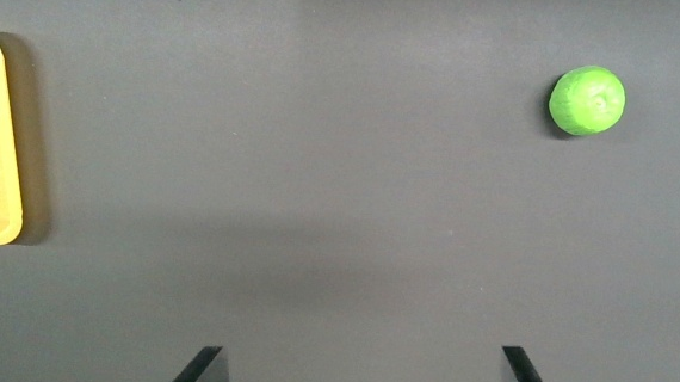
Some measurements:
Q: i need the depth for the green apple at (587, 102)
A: Depth: 47.5 centimetres.
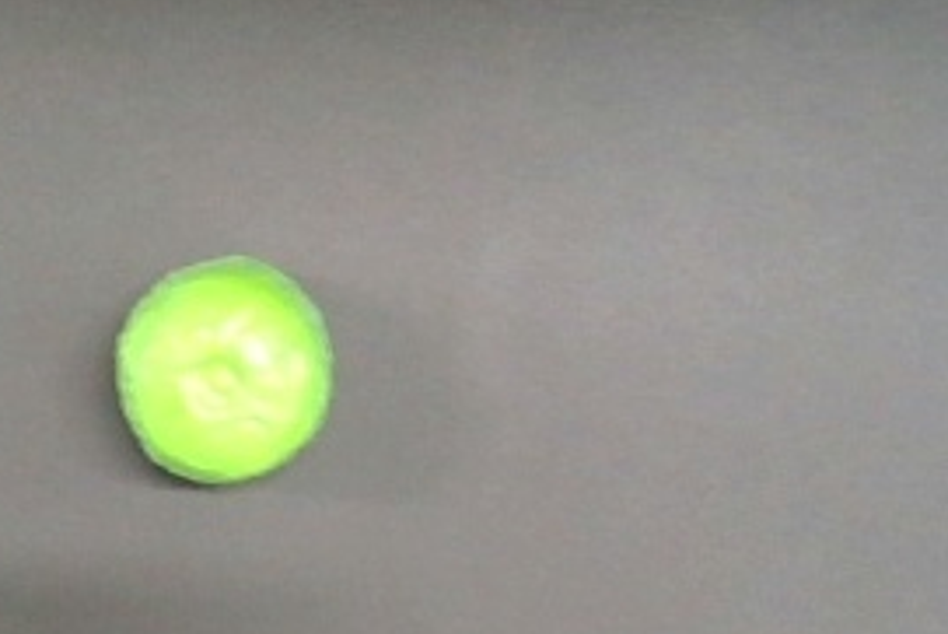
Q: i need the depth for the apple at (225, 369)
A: Depth: 41.6 centimetres.
